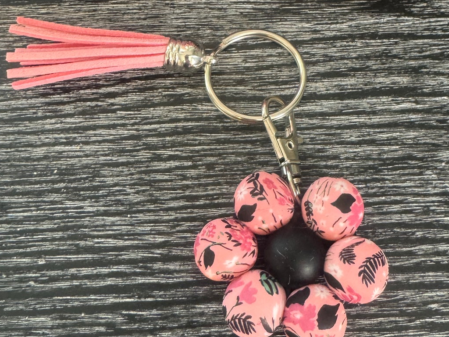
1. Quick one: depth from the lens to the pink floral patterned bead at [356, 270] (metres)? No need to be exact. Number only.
0.27
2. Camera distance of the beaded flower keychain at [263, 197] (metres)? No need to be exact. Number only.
0.28
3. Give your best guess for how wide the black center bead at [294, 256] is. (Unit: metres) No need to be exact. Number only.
0.02
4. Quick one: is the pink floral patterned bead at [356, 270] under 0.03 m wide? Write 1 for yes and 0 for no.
1
